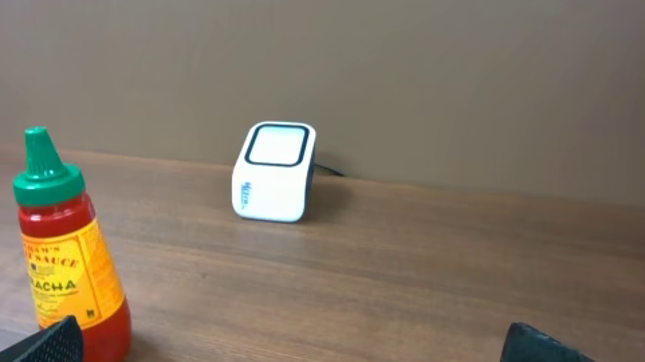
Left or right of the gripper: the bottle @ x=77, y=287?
left
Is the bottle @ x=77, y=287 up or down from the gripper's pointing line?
down
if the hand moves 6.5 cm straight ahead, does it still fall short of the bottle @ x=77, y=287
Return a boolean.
true
